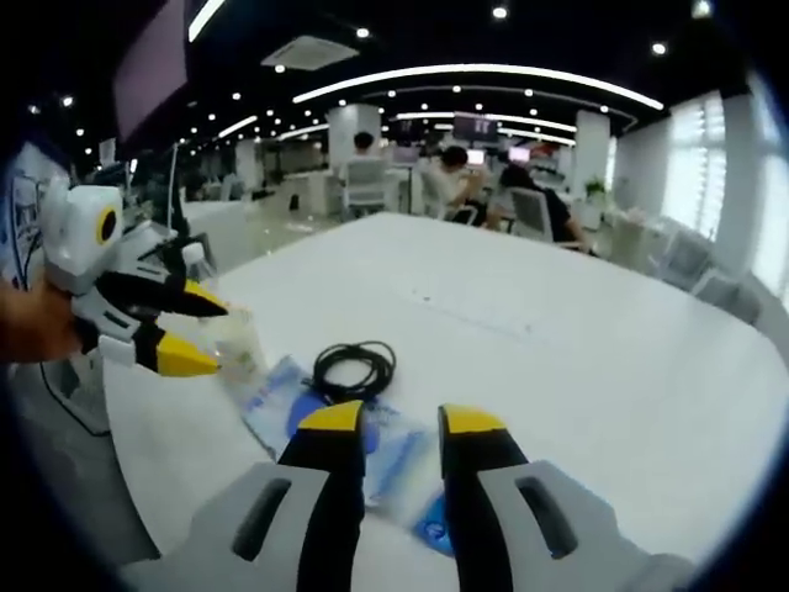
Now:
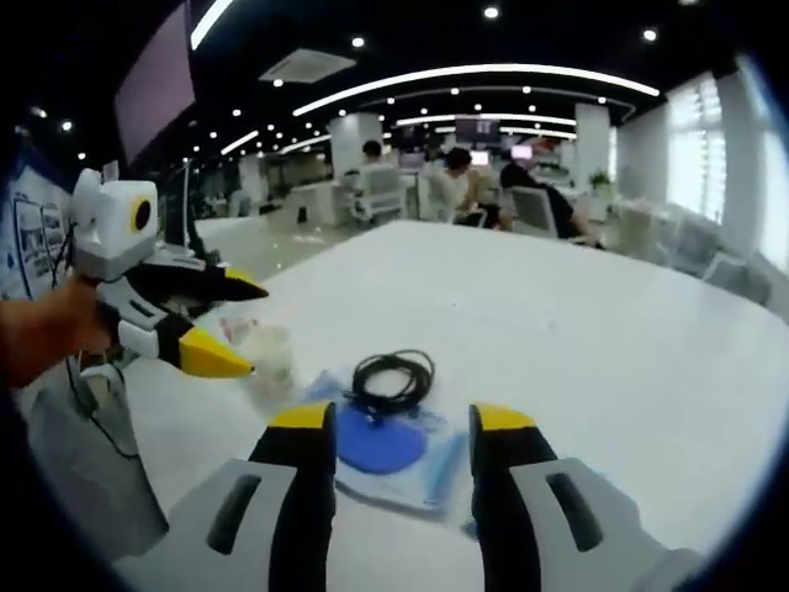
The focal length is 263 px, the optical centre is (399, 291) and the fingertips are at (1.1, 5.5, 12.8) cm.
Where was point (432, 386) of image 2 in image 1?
[392, 378]
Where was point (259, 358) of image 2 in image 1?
[225, 339]
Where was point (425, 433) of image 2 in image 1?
[379, 426]
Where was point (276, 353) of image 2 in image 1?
[240, 335]
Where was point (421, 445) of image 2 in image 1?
[374, 439]
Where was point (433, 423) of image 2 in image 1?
[387, 416]
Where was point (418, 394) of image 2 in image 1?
[378, 385]
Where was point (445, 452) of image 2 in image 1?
[398, 446]
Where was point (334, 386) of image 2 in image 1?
[295, 372]
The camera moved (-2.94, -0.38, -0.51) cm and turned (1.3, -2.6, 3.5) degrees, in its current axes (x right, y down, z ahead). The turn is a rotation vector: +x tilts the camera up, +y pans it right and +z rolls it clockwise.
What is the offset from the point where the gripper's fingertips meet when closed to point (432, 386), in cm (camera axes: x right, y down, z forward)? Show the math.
In image 1: (392, 378)
Lens distortion: too large to triangulate
Depth ≈ 32.8 cm
Right of the camera ≈ 4.2 cm
Down from the camera ≈ 12.5 cm
Offset = (right, down, depth) − fingertips = (4.2, 12.5, 32.8) − (1.1, 5.5, 12.8) = (3.1, 7.0, 20.0) cm
Between the fingers? no
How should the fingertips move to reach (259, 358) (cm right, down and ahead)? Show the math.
In image 1: (225, 339)
Lens distortion: too large to triangulate
Depth ≈ 27.8 cm
Right of the camera ≈ -17.0 cm
Down from the camera ≈ 8.2 cm
Offset = (right, down, depth) − fingertips = (-17.0, 8.2, 27.8) − (1.1, 5.5, 12.8) = (-18.1, 2.7, 15.0) cm
Between the fingers? no
